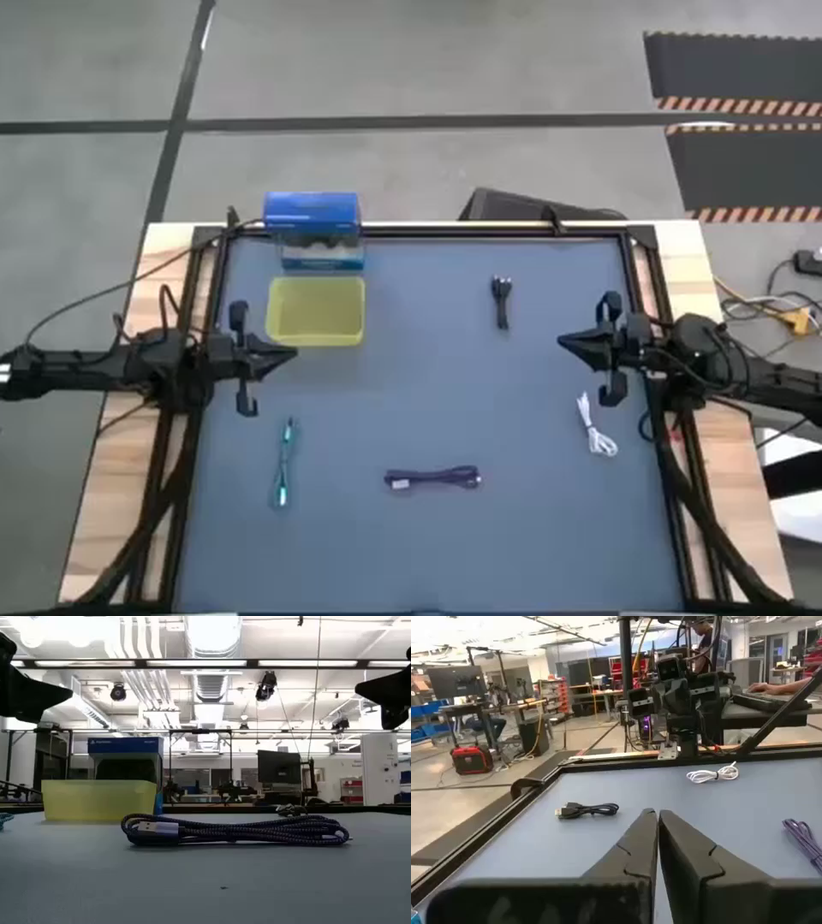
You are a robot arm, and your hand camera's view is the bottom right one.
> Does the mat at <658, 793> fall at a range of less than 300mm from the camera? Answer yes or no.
no
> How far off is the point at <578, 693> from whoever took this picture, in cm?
487.9cm or so.
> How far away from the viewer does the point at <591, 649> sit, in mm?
4745mm.
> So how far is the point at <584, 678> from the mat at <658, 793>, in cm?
Looks like 466.3cm.
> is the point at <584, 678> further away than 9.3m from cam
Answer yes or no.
no
